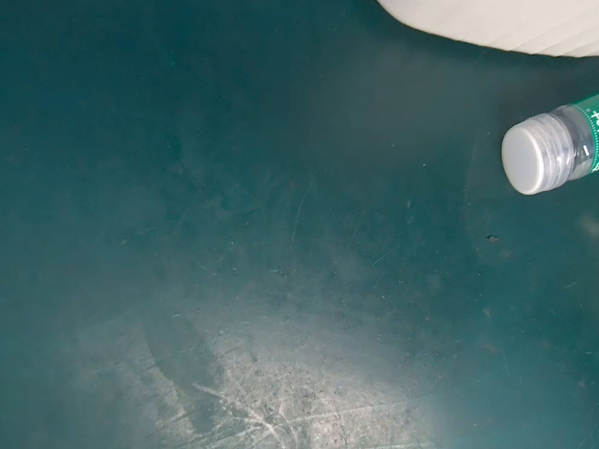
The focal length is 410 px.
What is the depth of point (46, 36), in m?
0.20
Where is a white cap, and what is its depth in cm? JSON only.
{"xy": [536, 143], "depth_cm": 22.3}
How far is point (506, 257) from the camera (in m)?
0.27
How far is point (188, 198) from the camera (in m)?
0.23
